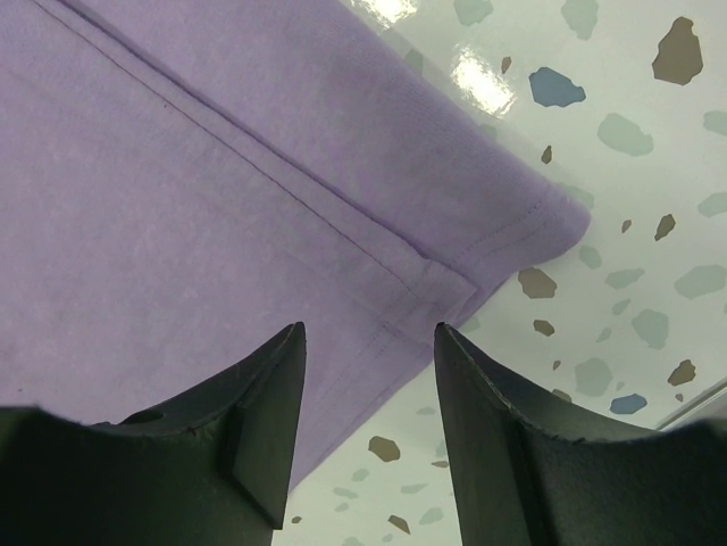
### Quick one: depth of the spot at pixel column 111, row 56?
15.5 centimeters

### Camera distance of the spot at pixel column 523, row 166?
15.9 centimeters

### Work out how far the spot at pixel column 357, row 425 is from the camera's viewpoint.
22.4 centimeters

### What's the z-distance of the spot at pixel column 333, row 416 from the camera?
22.2 centimeters

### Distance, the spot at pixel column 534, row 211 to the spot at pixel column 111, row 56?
15.9 centimeters

